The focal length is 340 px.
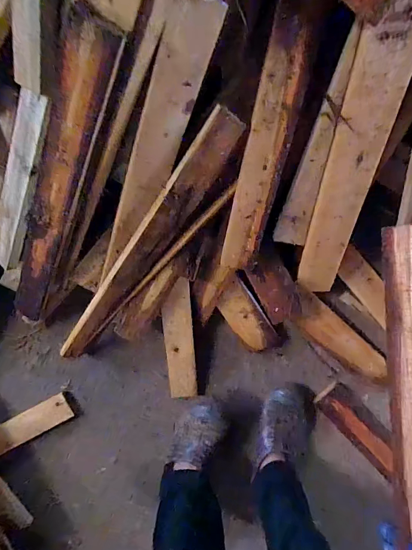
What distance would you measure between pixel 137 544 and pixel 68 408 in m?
0.38

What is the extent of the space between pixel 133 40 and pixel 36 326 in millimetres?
495

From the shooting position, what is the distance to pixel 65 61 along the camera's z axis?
1.022 ft

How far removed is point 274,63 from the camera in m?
0.35

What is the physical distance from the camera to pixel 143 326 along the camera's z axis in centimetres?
56.6

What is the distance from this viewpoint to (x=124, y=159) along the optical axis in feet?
1.28

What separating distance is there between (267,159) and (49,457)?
669 millimetres

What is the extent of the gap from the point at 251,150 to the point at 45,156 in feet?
0.79

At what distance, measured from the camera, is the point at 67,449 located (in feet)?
2.16

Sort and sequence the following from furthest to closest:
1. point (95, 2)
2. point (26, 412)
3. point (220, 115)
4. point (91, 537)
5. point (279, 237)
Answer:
1. point (91, 537)
2. point (26, 412)
3. point (279, 237)
4. point (220, 115)
5. point (95, 2)

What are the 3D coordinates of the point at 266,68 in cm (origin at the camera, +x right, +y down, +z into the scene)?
(6.4, -21.9, 35.8)

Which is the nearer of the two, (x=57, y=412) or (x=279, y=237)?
(x=279, y=237)

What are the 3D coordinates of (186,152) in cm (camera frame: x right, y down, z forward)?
(-2.3, -14.3, 39.5)

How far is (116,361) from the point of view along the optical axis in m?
0.62

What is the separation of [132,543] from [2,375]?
472 millimetres

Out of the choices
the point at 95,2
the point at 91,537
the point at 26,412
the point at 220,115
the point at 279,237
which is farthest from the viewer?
the point at 91,537

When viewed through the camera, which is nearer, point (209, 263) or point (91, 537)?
point (209, 263)

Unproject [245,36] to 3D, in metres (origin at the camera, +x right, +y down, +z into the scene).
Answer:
(0.040, -0.242, 0.341)

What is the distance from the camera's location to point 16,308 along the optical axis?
581 mm

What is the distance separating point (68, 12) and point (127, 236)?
246mm

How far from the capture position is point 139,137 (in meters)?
0.38

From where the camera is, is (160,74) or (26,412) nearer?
(160,74)

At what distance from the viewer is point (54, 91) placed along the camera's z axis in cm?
33.4
